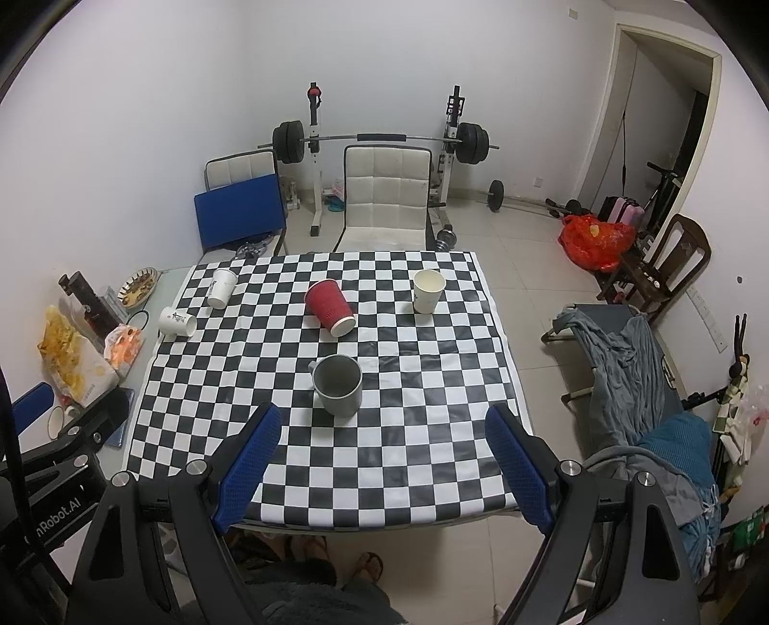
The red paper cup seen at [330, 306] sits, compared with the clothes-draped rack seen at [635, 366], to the left in the photo.
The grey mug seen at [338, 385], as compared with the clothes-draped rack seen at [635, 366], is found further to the left in the image.
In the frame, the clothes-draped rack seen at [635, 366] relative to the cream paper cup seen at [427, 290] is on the right.
